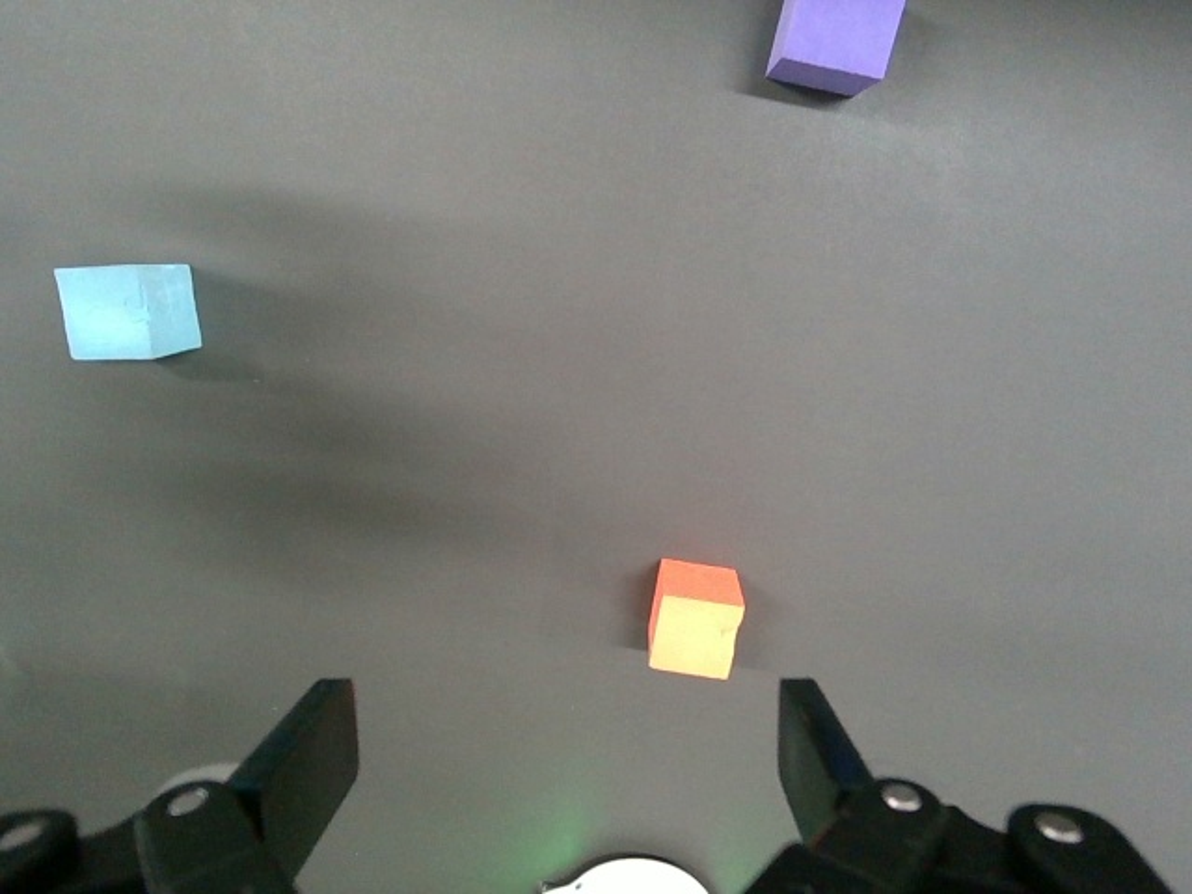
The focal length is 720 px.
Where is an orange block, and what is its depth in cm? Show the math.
Position in the image: (697, 621)
Edges: (686, 673), (704, 565)
Apparent size = √((704 − 686)² + (673 − 565)²) = 109 px
True size ≈ 8.3 cm
Distance = focal length × true size / apparent size = 720 × 8.3 / 109 = 54.8 cm
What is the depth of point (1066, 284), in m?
0.502
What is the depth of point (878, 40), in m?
0.414
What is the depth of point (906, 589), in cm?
57.2
